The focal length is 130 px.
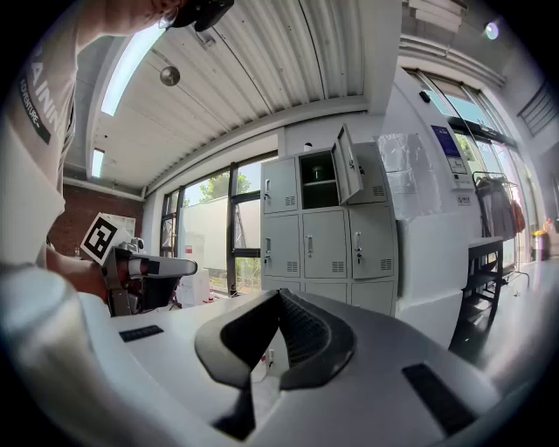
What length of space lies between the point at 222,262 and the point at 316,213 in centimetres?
180.0

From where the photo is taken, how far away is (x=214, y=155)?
1930mm

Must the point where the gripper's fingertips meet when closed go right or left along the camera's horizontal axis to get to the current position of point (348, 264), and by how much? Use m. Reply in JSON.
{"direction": "right", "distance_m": 0.415}

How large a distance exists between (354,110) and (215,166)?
2315 millimetres

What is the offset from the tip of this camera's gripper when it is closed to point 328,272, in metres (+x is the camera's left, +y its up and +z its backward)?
(-0.302, -0.245, -0.649)

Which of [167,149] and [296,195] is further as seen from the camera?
[167,149]

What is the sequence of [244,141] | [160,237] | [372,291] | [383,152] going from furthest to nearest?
[160,237]
[244,141]
[383,152]
[372,291]

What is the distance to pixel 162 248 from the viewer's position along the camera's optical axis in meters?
2.79

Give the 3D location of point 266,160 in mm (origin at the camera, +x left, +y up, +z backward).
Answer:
(216, 998, -1925)

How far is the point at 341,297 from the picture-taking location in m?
0.71

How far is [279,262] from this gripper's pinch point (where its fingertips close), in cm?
79.5

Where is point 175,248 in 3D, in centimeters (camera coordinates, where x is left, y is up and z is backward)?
(235.7, -54.2, -249.1)

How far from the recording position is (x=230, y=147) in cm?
181.4

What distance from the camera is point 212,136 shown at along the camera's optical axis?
5.806 ft

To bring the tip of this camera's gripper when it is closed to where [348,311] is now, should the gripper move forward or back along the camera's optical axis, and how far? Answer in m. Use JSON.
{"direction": "back", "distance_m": 0.039}

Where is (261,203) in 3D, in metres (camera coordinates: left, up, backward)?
(0.145, 0.155, -0.984)

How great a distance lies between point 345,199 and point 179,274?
0.78 meters

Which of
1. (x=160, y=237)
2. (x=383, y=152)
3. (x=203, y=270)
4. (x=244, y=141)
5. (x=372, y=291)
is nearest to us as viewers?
(x=372, y=291)

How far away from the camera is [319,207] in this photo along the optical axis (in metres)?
1.09

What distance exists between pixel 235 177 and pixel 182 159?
1.32 metres

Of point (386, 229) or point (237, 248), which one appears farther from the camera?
point (237, 248)

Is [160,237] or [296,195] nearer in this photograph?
[296,195]

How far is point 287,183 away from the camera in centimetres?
92.9

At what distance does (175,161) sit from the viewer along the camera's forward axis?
215.1cm

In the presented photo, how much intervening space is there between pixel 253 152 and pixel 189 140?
1.17 metres

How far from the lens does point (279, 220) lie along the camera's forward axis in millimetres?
913

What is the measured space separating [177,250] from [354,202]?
3332 mm
